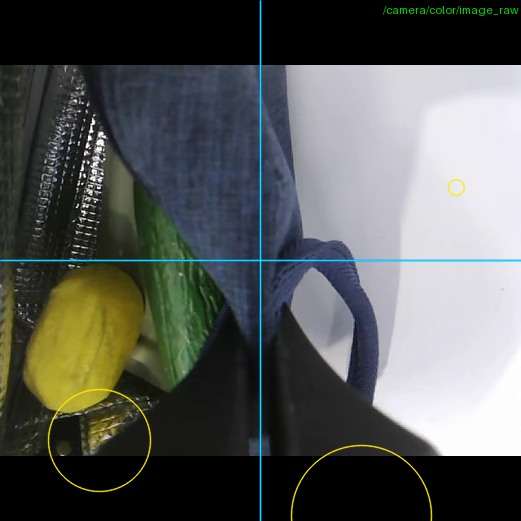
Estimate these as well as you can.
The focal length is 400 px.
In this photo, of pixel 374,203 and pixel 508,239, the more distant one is pixel 374,203.
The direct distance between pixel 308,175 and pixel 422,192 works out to 6.4 centimetres.
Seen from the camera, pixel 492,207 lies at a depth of 18.9 centimetres.
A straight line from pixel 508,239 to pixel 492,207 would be 1.6 centimetres long.
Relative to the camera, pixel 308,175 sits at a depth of 23.5 centimetres.
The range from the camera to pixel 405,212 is 20.9 centimetres.
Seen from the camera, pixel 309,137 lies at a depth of 23.2 centimetres.
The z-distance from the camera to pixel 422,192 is 20.4 centimetres.
